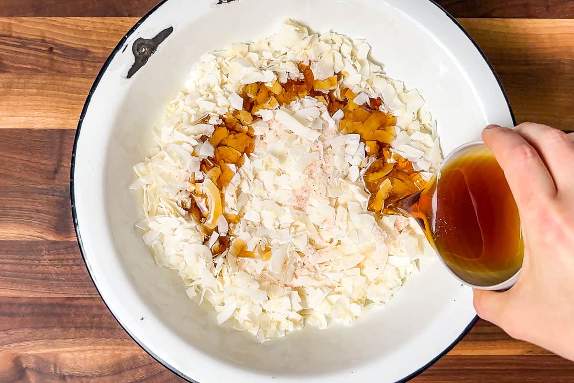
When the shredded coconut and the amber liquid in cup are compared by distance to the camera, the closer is the amber liquid in cup.
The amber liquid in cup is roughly 0.062 metres across.
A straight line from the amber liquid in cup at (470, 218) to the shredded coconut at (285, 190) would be 0.140 metres long.
